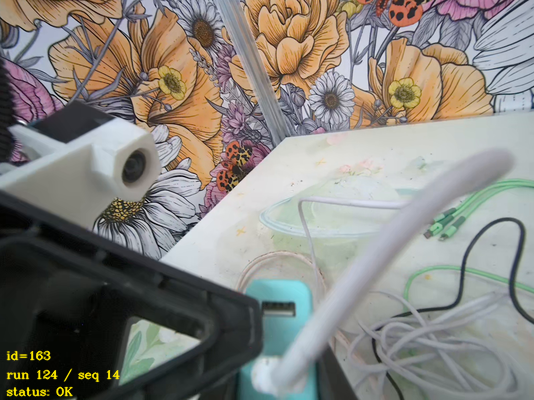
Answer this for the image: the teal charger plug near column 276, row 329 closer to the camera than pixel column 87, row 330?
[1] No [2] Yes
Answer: [2]
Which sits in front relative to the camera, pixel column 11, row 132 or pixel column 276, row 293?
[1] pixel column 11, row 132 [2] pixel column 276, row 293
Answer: [2]
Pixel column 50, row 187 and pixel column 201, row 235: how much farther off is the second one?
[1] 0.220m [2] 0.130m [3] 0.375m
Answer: [3]
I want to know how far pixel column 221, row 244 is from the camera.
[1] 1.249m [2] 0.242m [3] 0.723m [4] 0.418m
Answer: [4]
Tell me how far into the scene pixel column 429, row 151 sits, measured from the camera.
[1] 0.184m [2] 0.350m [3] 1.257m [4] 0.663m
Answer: [2]
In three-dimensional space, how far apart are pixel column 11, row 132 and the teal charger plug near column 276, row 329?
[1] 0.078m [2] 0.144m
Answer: [2]
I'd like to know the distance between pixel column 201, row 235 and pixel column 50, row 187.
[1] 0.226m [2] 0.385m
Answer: [2]
